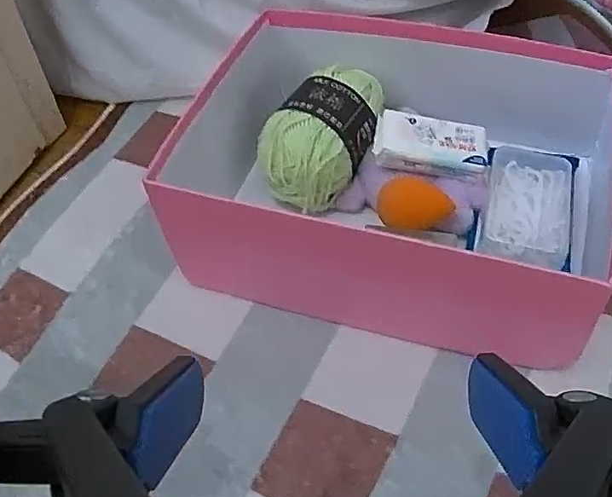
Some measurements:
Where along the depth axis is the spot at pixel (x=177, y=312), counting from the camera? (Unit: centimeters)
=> approx. 44.6 cm
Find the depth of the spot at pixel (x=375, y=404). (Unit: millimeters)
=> approx. 388 mm
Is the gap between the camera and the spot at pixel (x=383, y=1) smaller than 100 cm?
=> yes
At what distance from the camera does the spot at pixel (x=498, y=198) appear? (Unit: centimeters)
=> approx. 42.1 cm
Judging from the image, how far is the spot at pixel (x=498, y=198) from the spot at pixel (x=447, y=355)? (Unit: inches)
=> approx. 4.4 in
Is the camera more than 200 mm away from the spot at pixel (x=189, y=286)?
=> yes
